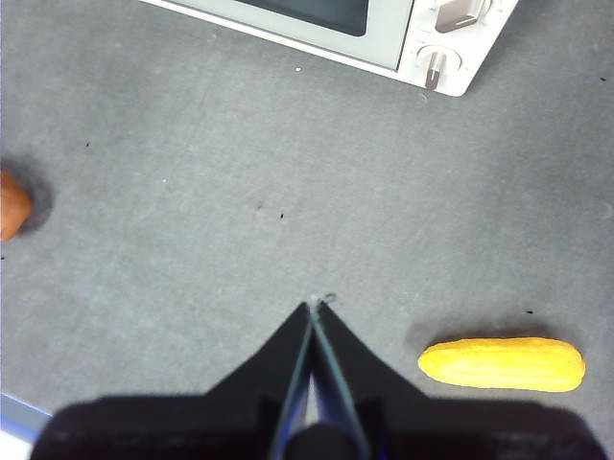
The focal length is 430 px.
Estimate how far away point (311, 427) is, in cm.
8.9
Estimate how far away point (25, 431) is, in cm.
41.0
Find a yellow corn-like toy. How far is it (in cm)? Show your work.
Pixel: (501, 364)
Endpoints: (418, 357), (585, 367)
Apparent size = √((585 - 418)² + (367 - 357)²) = 167 px
Real size ≈ 13.5 cm
Distance from the camera = focal length · real size / apparent size = 430 · 13.5 / 167 = 34.8 cm
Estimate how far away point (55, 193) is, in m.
0.442
